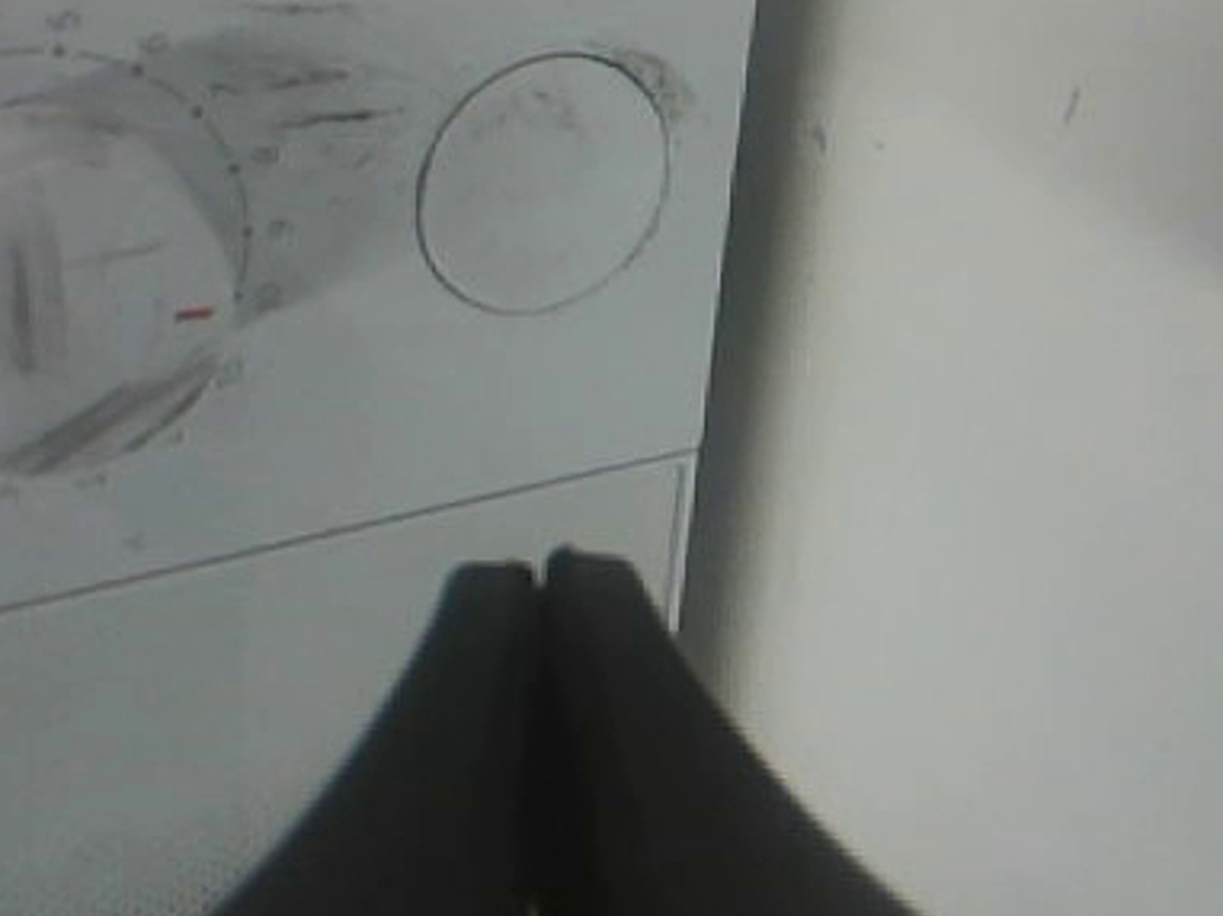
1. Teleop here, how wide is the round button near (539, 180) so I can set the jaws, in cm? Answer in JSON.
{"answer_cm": 3.5}
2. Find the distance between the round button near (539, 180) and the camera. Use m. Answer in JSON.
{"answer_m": 0.202}
